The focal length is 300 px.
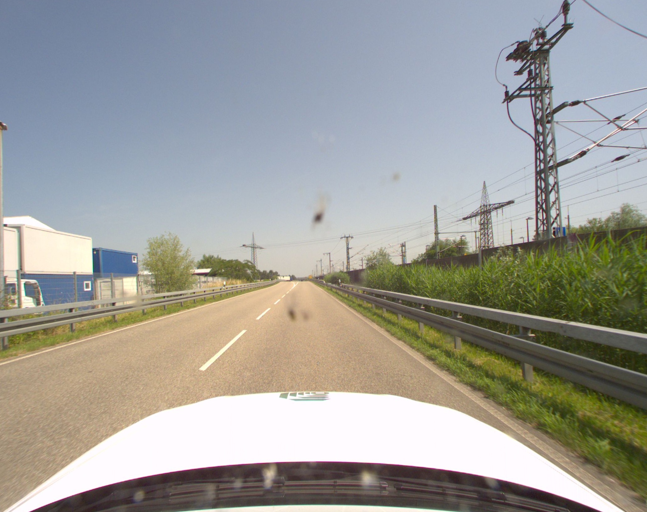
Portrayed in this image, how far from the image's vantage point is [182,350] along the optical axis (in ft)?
20.1

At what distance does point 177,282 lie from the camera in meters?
19.4

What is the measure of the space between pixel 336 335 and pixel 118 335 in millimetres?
6023

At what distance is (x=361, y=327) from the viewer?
30.0ft

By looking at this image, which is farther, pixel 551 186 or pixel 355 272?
pixel 355 272

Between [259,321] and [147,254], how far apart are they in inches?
459

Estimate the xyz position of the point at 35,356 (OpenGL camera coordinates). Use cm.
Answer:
(-584, -199, -560)

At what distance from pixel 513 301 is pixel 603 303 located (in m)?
2.09

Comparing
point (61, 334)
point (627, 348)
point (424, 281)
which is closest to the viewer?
point (627, 348)

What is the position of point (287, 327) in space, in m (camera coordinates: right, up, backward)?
(-1.13, -2.15, -9.03)

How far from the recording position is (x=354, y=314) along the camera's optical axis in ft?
40.2

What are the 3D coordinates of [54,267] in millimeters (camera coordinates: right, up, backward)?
(-17323, -703, -18264)

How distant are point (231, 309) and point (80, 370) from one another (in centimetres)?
982

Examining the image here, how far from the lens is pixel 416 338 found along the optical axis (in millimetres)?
6907

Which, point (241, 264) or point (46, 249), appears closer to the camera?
point (46, 249)

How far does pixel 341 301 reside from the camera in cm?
1847

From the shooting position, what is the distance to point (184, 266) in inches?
812

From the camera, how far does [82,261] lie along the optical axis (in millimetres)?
20975

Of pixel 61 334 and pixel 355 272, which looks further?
pixel 355 272

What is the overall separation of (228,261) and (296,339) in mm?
44267

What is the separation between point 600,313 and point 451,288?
549cm

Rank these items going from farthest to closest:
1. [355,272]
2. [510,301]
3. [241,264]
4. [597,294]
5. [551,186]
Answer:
[355,272] → [241,264] → [551,186] → [510,301] → [597,294]

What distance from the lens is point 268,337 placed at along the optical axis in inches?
299
